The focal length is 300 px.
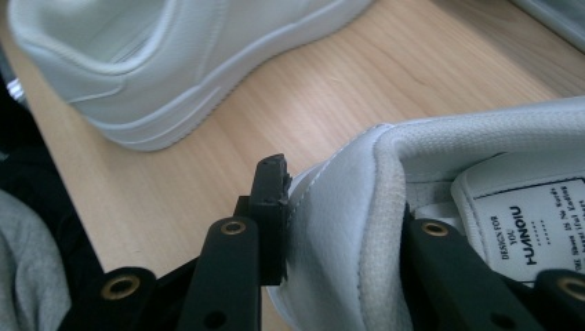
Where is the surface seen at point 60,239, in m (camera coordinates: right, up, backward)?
(-0.176, -0.056, -0.225)

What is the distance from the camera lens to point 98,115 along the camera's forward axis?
176 millimetres

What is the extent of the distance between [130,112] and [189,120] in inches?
1.64

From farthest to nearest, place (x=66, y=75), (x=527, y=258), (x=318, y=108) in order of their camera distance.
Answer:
1. (x=318, y=108)
2. (x=66, y=75)
3. (x=527, y=258)

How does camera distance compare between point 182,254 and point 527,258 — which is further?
point 182,254

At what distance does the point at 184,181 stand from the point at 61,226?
10.7cm

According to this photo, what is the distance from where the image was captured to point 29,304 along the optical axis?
0.199 m

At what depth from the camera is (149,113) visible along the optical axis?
7.47 inches

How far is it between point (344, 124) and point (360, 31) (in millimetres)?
85

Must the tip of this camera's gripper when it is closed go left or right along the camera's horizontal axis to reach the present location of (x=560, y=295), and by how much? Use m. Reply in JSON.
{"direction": "right", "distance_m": 0.042}

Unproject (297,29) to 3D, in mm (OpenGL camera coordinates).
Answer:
(4, 99, -219)

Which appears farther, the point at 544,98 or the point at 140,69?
the point at 544,98

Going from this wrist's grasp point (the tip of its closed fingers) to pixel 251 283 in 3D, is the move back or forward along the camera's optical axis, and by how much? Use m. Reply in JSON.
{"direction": "back", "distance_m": 0.054}

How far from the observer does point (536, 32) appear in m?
0.228

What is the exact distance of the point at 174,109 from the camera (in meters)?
0.197

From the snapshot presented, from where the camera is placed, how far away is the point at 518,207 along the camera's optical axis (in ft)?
0.427

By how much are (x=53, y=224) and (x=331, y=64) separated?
247 mm

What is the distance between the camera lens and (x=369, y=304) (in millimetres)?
67

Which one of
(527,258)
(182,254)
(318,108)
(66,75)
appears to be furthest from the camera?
(318,108)

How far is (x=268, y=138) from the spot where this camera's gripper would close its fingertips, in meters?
0.111

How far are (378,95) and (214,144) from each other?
4.96 inches

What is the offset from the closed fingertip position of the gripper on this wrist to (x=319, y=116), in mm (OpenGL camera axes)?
(11, 42, -107)

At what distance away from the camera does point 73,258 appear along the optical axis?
221 mm

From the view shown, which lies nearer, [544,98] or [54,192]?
[544,98]

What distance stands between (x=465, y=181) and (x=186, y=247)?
167 mm

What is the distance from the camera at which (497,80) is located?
217 millimetres

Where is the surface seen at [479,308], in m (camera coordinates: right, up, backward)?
(0.032, -0.025, -0.051)
